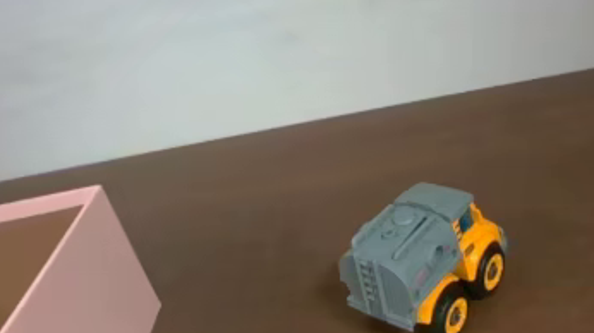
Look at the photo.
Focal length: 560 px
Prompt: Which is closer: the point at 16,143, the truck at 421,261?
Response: Pretty sure it's the truck at 421,261.

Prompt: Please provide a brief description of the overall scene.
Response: A toy truck in grey and yellow-orange rests on a dark brown surface. Part of a pink, box-like object is visible at the left edge. A plain, pale surface fills the background.

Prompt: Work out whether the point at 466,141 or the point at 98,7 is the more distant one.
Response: I think the point at 98,7.

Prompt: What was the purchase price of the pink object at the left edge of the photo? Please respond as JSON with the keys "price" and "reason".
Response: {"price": null, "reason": "The purchase price cannot be determined from the photo."}

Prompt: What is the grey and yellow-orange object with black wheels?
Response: It is a toy truck.

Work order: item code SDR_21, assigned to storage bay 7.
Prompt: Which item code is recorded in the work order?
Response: SDR_21

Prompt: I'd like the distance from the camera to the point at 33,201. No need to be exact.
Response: 36 cm from the camera.

